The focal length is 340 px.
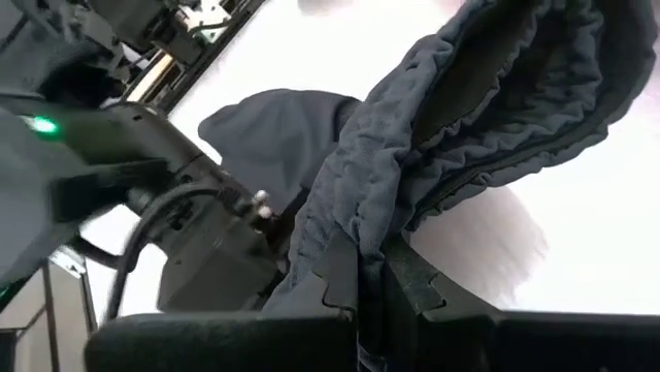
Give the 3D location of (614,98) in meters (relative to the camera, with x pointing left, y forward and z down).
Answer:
(-0.109, 0.128, -0.034)

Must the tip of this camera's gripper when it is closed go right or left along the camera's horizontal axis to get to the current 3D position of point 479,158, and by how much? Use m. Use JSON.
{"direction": "right", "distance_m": 0.042}

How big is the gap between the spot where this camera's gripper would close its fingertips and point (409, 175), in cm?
2.8

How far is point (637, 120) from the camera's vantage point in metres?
0.23

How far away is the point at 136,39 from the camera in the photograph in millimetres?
453

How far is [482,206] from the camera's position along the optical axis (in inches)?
10.53

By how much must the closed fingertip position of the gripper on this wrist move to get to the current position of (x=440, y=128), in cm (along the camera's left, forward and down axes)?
(-2.8, 1.0, -3.9)

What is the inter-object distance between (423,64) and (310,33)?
14.91 inches

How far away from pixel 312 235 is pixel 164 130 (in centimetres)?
12.5

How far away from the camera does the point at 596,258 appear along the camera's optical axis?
0.22 m

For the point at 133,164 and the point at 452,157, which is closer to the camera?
the point at 452,157

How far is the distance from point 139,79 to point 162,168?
0.55 meters

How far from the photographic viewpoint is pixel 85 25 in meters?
0.17

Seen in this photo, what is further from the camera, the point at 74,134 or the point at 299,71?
the point at 299,71

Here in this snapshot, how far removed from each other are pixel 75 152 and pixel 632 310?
0.31 m

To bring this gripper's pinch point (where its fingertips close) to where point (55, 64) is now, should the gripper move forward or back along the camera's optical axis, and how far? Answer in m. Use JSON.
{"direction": "forward", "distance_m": 0.048}

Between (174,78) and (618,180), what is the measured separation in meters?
0.58

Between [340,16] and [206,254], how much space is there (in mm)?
377

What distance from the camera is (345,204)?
101 millimetres

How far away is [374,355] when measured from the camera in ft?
0.28

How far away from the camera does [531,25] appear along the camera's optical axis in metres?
0.12

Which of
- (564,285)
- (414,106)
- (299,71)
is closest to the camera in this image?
(414,106)

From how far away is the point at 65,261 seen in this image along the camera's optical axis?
20.17 inches

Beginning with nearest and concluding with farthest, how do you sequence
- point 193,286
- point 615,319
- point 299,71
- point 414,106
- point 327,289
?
1. point 615,319
2. point 327,289
3. point 414,106
4. point 193,286
5. point 299,71

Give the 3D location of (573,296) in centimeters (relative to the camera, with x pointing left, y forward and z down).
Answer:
(-16.0, 21.8, 7.1)

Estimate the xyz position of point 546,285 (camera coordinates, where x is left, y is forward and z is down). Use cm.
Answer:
(-14.7, 22.8, 6.7)

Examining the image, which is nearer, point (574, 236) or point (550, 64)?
point (550, 64)
